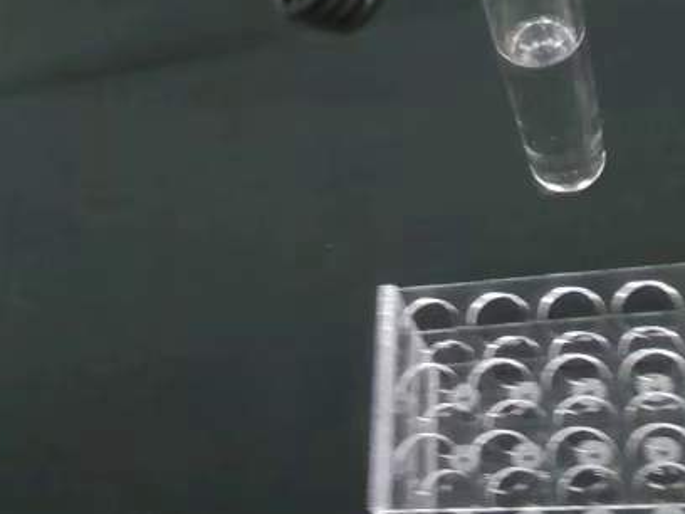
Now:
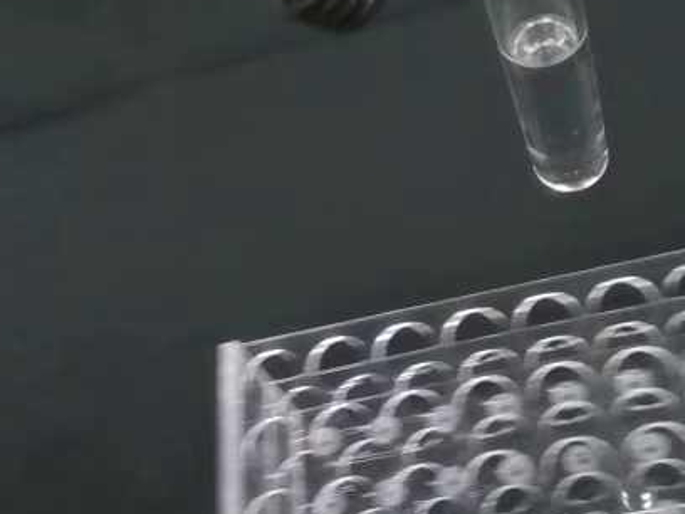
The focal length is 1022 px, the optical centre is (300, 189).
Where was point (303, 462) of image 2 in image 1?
[446, 413]
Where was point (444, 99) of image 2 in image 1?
[612, 70]
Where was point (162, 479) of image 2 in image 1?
[295, 414]
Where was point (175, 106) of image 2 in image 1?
[330, 53]
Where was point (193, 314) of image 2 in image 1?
[336, 258]
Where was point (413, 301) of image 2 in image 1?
[567, 268]
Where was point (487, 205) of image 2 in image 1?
[652, 180]
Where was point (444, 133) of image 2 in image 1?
[610, 103]
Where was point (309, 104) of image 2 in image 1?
[469, 63]
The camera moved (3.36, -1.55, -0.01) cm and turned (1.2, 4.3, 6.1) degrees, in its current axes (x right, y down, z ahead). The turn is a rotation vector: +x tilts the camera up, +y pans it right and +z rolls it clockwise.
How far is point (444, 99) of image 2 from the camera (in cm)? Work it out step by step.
Match in image 1: (612, 70)
Lens distortion: small
Without the rotation = (612, 70) rotated by (-1.2, -4.3, -6.1) degrees = (517, 66)
Disparity in x = 517 − 444 = 73 px
Pixels from centre = 517 − 300 = 217 px
Depth = (focal length × move right − pixels from centre × move ahead) ÷ disparity = (1022 × 3.36 − 217 × (-0.01)) ÷ 73 = (3433.92 − (-2.17)) ÷ 73 = 3436.09 ÷ 73 = 47.1 cm
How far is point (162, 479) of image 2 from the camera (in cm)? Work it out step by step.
Match in image 1: (295, 414)
Lens distortion: small
Without the rotation = (295, 414) rotated by (-1.2, -4.3, -6.1) degrees = (243, 440)
Disparity in x = 243 − 162 = 81 px
Pixels from centre = 243 − 300 = -57 px
Depth = (focal length × move right − pixels from centre × move ahead) ÷ disparity = (1022 × 3.36 − (-57) × (-0.01)) ÷ 81 = (3433.92 − 0.57) ÷ 81 = 3433.35 ÷ 81 = 42.4 cm
